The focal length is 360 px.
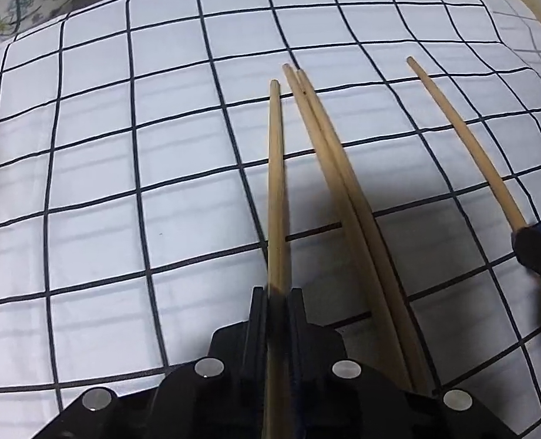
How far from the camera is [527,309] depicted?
0.427ft

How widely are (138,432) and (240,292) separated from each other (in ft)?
0.238

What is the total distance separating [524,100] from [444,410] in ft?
0.720

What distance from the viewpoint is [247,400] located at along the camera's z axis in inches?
2.78

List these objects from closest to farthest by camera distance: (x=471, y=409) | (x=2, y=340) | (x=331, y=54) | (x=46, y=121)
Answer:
1. (x=471, y=409)
2. (x=2, y=340)
3. (x=46, y=121)
4. (x=331, y=54)

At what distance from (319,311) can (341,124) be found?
94mm

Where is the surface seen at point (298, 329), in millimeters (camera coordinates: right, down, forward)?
(7, 30, 94)

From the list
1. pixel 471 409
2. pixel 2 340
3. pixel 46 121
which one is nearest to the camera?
pixel 471 409

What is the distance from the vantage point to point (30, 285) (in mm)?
129

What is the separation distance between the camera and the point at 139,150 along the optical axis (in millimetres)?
163

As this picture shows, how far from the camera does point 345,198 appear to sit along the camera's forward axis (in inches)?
5.95

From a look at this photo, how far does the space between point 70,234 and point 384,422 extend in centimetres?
14.0

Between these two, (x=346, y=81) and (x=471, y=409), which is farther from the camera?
(x=346, y=81)

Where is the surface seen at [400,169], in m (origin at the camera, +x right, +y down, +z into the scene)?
(0.061, -0.024, 0.162)

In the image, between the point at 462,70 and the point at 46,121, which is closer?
the point at 46,121

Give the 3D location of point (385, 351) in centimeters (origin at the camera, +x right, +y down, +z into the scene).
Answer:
(4.2, 4.9, 12.1)

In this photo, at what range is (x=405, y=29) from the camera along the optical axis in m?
0.217

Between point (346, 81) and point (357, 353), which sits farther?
point (346, 81)

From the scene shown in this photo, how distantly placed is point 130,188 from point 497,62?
25.7cm

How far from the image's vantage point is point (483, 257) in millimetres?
142

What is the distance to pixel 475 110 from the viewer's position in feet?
0.601

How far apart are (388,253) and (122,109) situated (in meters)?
0.150

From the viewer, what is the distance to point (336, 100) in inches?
7.13
